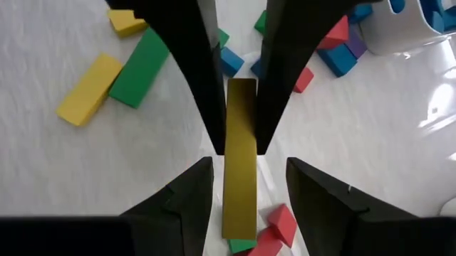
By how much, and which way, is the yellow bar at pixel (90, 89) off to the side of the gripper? left: 14.6 cm
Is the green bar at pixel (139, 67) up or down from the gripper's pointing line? up
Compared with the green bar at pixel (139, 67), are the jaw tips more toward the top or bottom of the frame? bottom
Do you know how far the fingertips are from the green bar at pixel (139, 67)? ~18.4 cm
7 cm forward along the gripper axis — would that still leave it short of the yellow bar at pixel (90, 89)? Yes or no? yes
